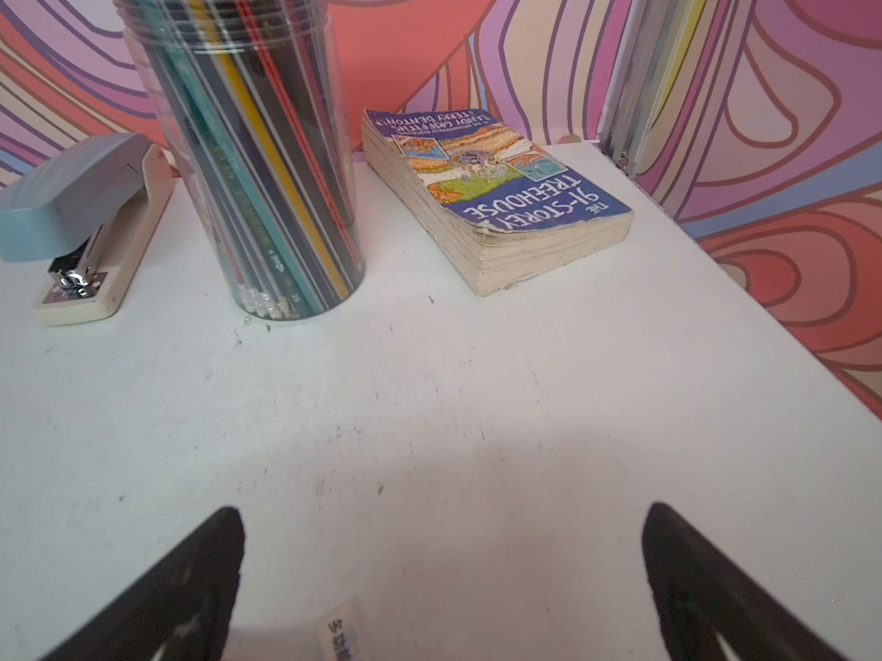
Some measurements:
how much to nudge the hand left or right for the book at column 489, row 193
1.1 in to the right
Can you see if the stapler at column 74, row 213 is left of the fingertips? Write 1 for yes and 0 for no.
1
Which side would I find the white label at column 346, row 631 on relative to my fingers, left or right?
left
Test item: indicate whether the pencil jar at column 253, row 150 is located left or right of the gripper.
left
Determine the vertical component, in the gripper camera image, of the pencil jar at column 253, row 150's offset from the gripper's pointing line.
2.4 in up
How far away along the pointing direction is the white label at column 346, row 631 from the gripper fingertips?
approximately 0.6 in
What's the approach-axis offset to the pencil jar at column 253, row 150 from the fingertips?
approximately 4.8 in
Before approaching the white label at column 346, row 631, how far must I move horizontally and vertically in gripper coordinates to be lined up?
1.4 in to the left, then 2.8 in down
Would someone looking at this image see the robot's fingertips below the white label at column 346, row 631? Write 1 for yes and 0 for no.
0
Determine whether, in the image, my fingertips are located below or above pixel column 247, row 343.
below
